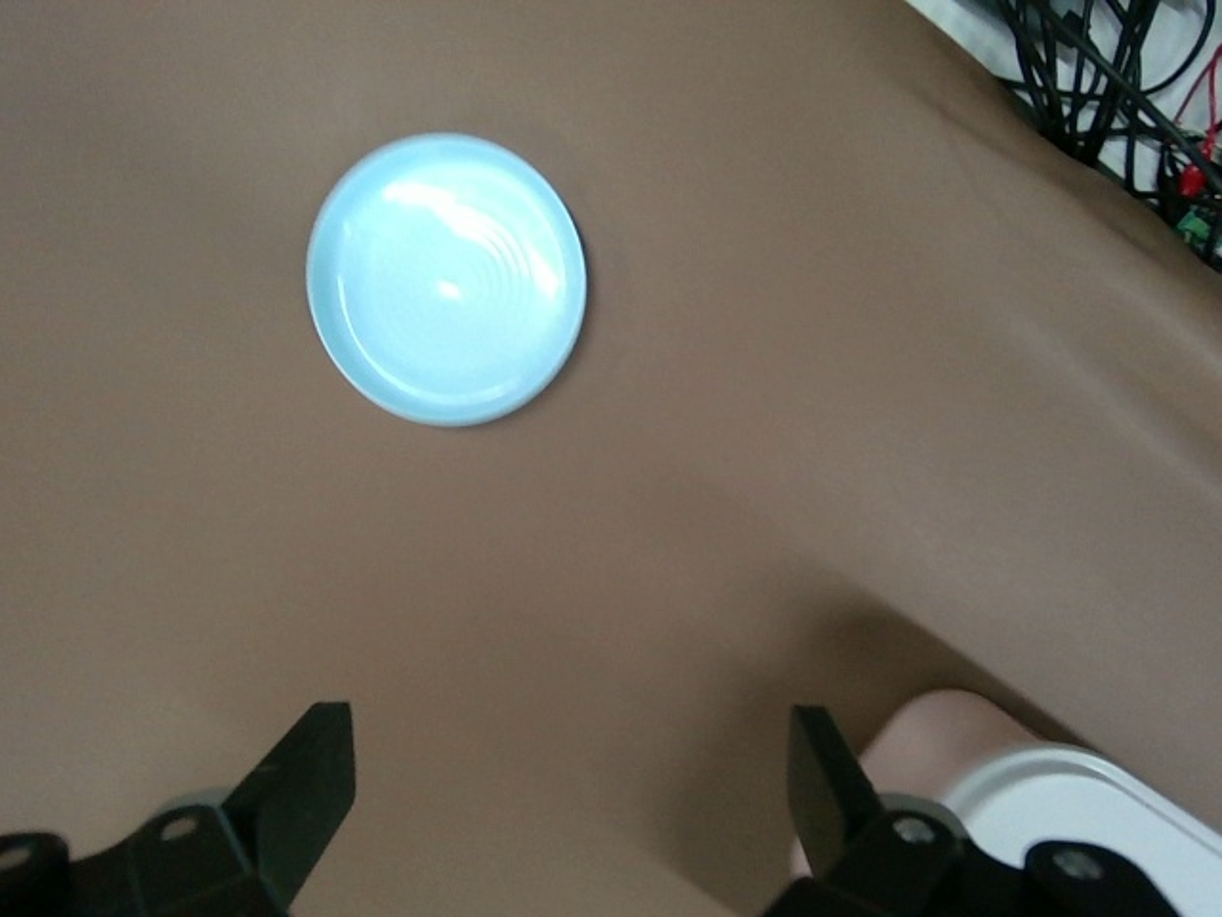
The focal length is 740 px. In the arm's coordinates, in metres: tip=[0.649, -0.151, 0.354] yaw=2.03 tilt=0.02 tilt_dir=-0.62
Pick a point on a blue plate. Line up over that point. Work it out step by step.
Blue plate: at (449, 277)
Spot straight below the gripper: (614, 504)
Offset right in the picture ≈ -0.108 m
Offset up in the picture ≈ 0.157 m
Picture right, in the arm's axes = (cos(yaw), sin(yaw)) = (cos(2.03), sin(2.03)) = (-0.443, 0.896)
Picture up, in the arm's axes = (-sin(yaw), cos(yaw)) = (-0.896, -0.443)
Move = offset right × picture right + offset up × picture up = -0.108 × (-0.443, 0.896) + 0.157 × (-0.896, -0.443) = (-0.093, -0.166) m
Target = tip + move = (0.649, -0.151) + (-0.093, -0.166) = (0.556, -0.317) m
Length of the move = √((-0.093)² + (-0.166)²) = 0.190 m
Lined up before moving (within 0.02 m)? 0.190 ≥ 0.02, so no
